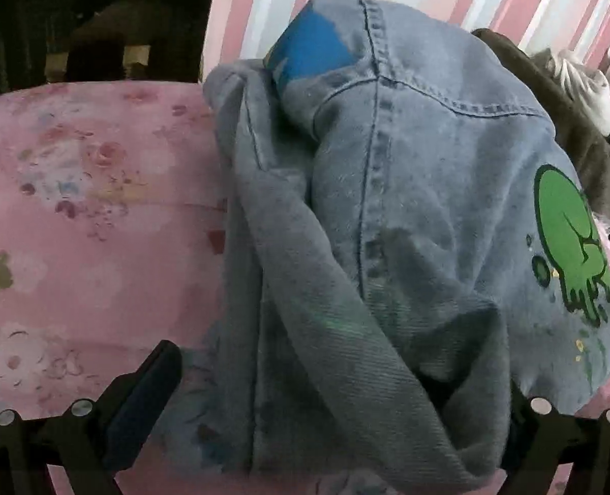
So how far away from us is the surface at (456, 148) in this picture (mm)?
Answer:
120
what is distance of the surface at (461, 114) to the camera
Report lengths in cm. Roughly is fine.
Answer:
13
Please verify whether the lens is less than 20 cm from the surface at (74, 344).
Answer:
Yes.
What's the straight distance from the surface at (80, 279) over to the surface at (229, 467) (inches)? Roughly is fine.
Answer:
4
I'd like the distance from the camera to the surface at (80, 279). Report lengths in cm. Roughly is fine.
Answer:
12
